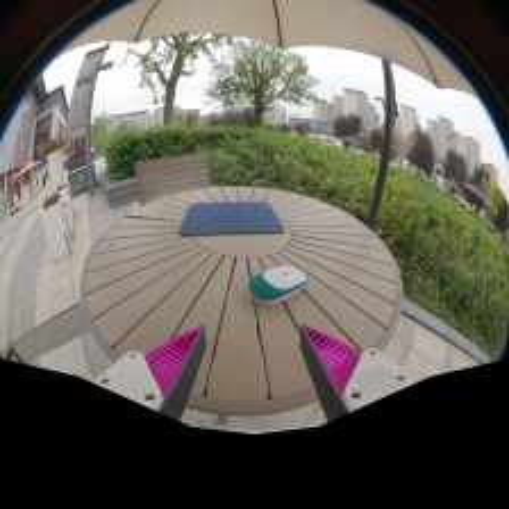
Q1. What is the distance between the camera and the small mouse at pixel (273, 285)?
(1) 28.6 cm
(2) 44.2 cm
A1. 1

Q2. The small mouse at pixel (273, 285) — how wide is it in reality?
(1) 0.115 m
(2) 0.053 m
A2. 2

